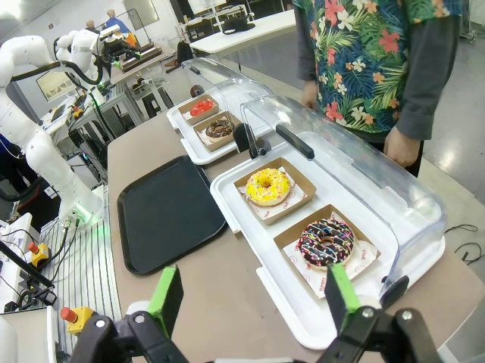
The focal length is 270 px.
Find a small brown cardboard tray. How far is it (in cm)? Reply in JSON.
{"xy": [308, 189], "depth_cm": 54.5}
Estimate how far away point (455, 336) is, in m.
0.27
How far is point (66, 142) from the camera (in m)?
2.11
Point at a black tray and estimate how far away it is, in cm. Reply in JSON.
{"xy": [169, 213], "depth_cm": 65.3}
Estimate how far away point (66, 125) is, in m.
2.02
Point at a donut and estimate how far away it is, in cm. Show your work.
Position in the image: (268, 187)
Edge pixels: (246, 187), (290, 187)
Size in the image = 290 - 246 = 44 px
Real size ≈ 9.3 cm
Distance from the camera = focal length × real size / size in the image = 270 × 9.3 / 44 = 57.1 cm
